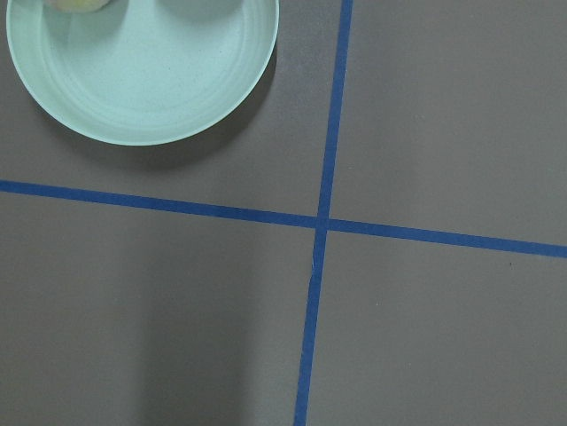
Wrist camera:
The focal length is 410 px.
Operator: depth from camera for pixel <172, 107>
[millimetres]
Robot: 358
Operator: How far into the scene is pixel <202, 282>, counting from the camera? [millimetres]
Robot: 353
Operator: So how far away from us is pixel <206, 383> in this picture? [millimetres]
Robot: 346
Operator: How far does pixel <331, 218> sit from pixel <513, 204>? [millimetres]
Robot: 161
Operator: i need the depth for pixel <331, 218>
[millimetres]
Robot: 358
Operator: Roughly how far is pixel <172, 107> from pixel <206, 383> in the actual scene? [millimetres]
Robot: 239
